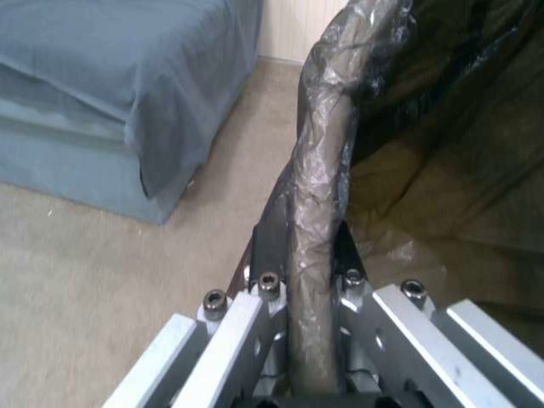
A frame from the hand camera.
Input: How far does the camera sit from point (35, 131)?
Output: 55.5 cm
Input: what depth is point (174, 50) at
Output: 48.5 cm
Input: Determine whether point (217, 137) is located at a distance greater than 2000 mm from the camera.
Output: No
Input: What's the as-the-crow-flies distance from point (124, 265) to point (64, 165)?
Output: 21.6 cm
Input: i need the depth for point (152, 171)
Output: 49.3 cm
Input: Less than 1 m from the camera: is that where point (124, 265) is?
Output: Yes
